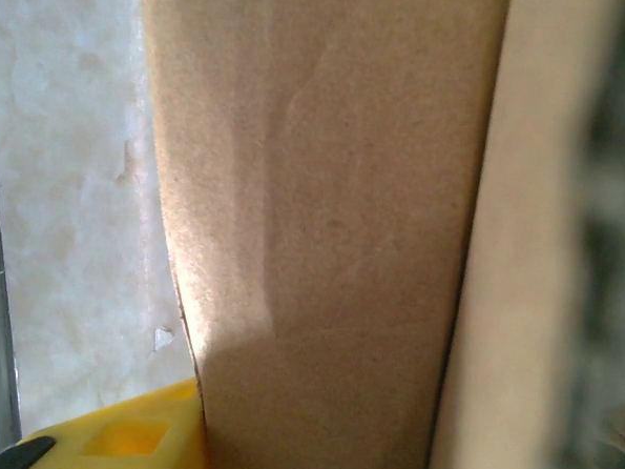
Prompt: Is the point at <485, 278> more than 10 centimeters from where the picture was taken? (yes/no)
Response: no

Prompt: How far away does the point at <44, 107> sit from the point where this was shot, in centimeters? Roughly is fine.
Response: 24 centimeters

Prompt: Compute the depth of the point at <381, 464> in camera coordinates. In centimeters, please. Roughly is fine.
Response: 7 centimeters

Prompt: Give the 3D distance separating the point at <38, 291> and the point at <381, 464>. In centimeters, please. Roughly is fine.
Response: 27 centimeters

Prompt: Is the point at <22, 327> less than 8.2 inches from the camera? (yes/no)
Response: no

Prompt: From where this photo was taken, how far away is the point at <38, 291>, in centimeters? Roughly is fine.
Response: 26 centimeters

